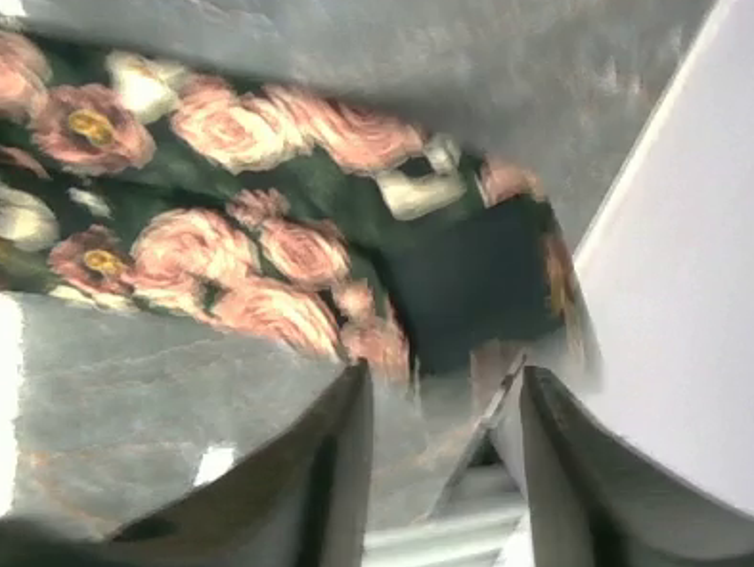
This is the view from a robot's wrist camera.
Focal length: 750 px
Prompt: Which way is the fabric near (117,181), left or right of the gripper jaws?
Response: Left!

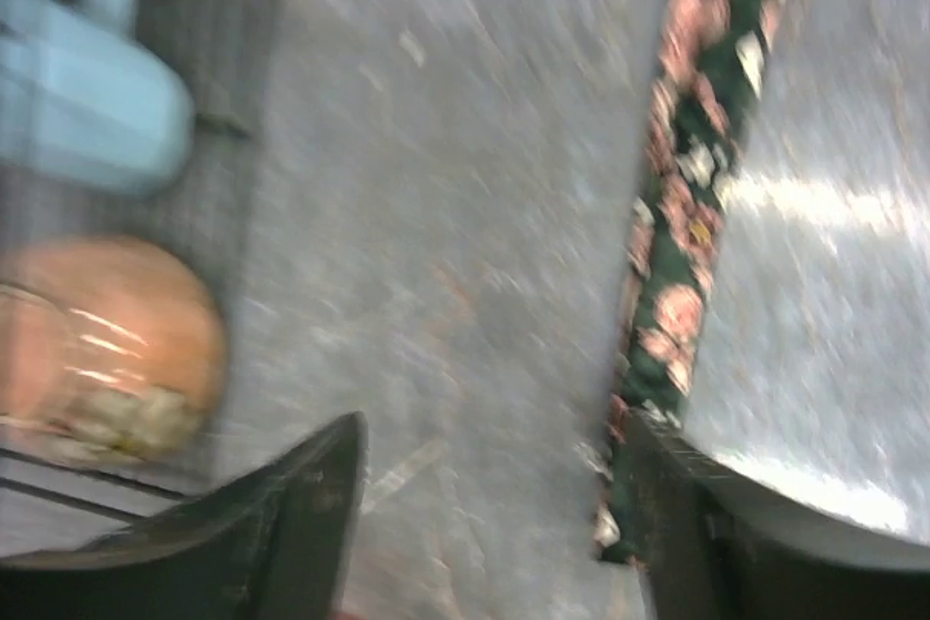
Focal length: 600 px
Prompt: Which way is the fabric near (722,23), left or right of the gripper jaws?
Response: Right!

